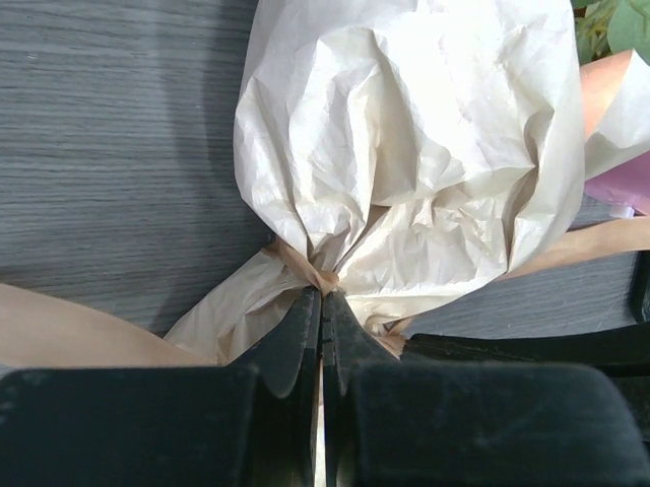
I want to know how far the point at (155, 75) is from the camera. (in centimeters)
That's 15.3 centimeters.
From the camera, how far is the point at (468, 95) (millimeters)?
It's 126 millimeters away.
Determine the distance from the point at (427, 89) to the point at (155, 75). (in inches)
It's about 3.7 inches.
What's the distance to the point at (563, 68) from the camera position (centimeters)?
Close to 12.9 centimeters.
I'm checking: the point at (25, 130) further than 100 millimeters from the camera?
yes
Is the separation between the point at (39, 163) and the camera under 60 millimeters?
no
